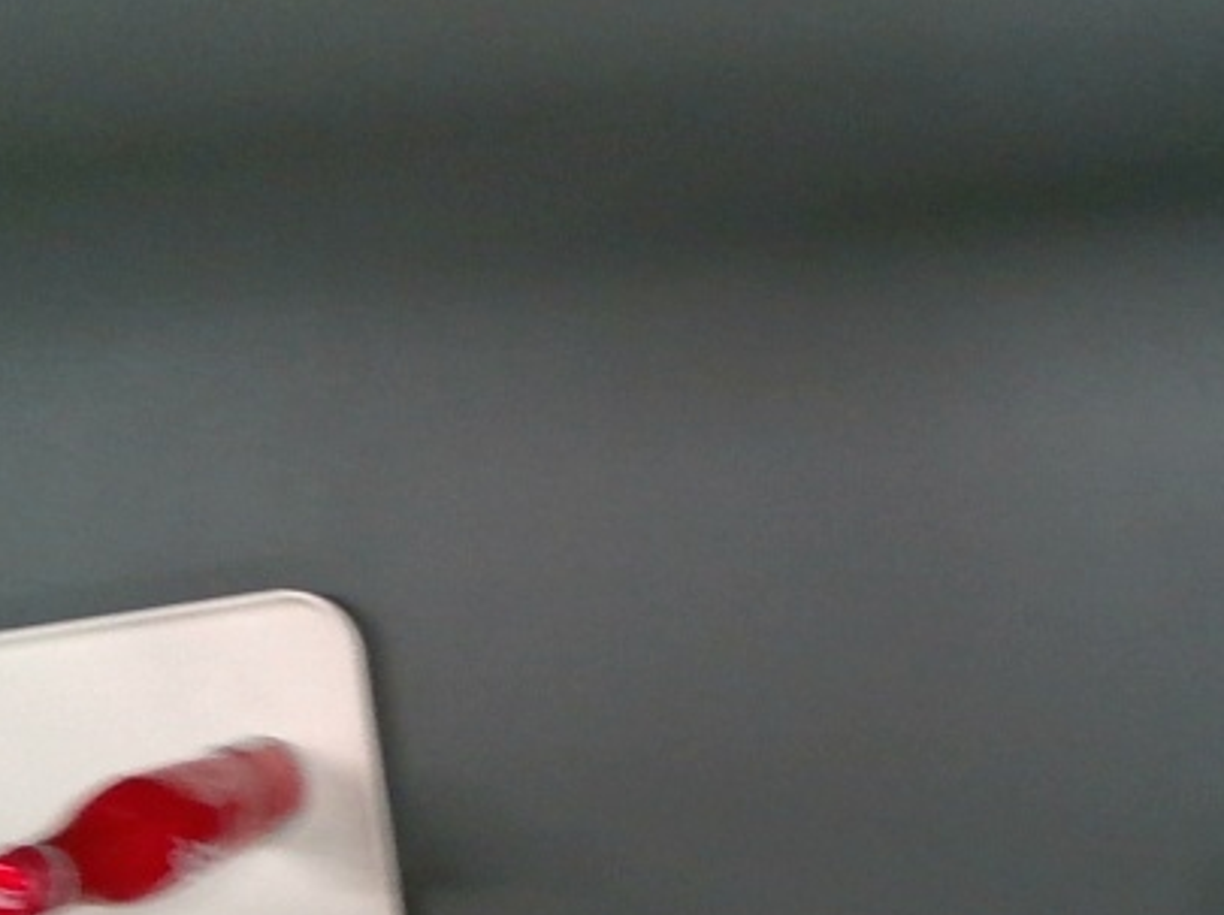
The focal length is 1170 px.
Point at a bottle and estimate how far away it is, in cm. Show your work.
Pixel: (158, 825)
Edge pixels: (106, 789), (156, 888)
Size in the image = √((156 − 106)² + (888 − 789)²) = 111 px
Real size ≈ 4.2 cm
Depth = focal length × real size / size in the image = 1170 × 4.2 / 111 = 44.3 cm
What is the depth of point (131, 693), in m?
0.564
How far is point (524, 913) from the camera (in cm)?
56.8
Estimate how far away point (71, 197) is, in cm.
57.0
